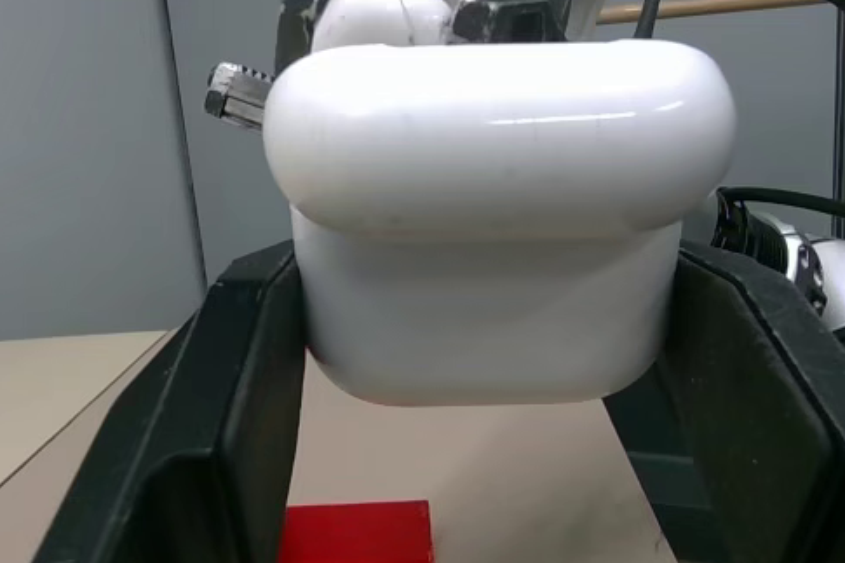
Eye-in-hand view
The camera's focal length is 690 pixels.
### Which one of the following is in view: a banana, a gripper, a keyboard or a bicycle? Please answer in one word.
Gripper

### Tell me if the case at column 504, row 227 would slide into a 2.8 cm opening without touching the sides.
Nope.

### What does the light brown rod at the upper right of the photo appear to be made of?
The rod appears to be made of wood.

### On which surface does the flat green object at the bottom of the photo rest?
The flat object at the bottom of the photo is red rather than green, and it rests on a beige surface.

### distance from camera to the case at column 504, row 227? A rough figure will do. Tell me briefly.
From the lens, the case at column 504, row 227 is about 7 cm away.

